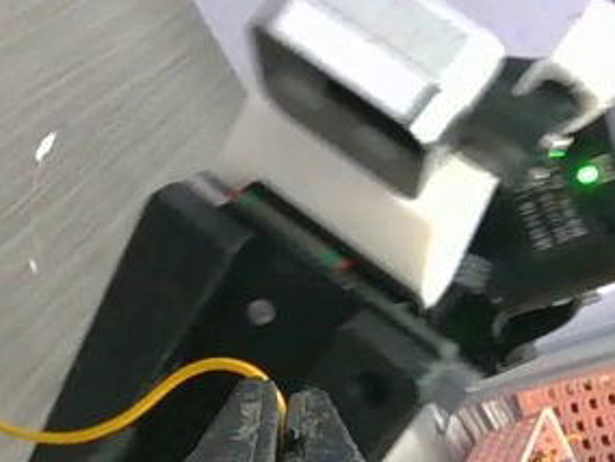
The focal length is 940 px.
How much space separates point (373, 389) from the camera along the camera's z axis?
185mm

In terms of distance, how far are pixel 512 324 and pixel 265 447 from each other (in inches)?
9.49

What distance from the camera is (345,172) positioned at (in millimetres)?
198

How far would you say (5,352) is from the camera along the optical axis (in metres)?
0.529

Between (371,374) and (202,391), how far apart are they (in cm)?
4.5

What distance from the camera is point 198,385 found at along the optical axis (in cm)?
20.9

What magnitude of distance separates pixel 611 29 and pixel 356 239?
0.216 ft

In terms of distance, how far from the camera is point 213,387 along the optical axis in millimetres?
209

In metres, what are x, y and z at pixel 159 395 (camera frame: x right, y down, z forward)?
(-0.032, 0.035, 0.198)

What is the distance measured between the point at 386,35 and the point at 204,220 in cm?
5.5

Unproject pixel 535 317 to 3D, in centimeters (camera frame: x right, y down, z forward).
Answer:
(8.2, 3.1, 33.5)

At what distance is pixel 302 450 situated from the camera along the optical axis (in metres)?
0.106

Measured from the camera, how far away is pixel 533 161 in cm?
17.7

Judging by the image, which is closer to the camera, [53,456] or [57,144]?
[53,456]

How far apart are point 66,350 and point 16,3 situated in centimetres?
24.7

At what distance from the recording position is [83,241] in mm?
615

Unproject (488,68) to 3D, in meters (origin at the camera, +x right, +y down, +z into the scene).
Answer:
(0.032, -0.029, 0.168)

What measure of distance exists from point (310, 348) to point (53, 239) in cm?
42.6

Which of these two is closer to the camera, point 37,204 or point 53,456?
point 53,456

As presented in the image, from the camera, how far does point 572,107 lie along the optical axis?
17.5cm
